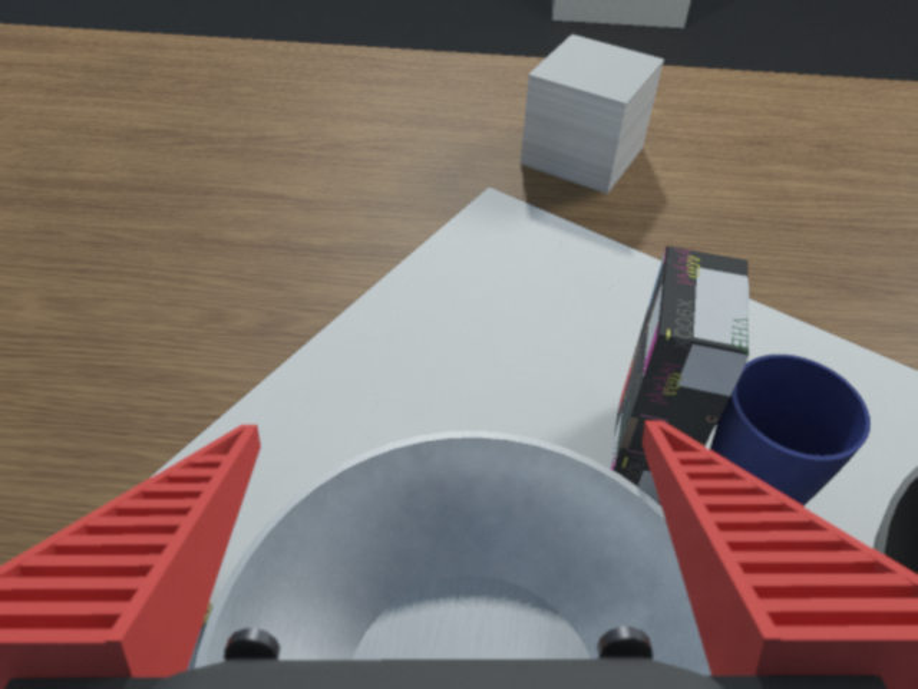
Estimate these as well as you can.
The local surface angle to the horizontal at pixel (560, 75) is 1 degree.
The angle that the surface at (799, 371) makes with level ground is 88 degrees.
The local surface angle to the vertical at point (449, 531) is 54 degrees.
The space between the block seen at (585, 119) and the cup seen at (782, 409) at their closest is 18.1 centimeters.
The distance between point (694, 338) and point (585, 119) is 22.0 centimeters.
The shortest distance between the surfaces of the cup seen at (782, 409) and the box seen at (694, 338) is 0.4 centimeters.
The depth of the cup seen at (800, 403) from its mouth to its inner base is 5.0 centimeters.
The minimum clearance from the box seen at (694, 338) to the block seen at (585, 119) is 16.0 centimeters.
